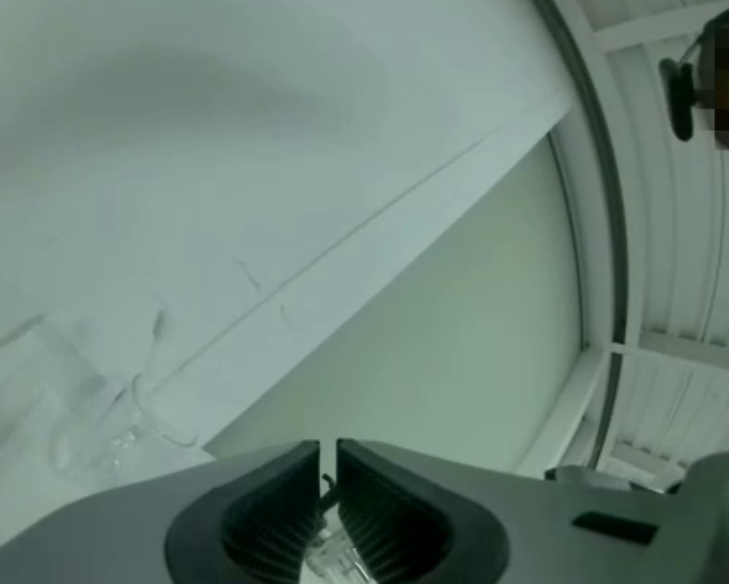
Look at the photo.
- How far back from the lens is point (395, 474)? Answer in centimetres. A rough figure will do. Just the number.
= 7
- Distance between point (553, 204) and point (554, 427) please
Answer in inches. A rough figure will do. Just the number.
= 49
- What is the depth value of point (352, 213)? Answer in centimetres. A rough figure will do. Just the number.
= 36
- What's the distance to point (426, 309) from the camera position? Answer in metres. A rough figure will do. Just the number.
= 0.70
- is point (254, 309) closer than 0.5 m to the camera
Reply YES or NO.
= YES
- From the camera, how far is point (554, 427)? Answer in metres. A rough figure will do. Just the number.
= 1.35
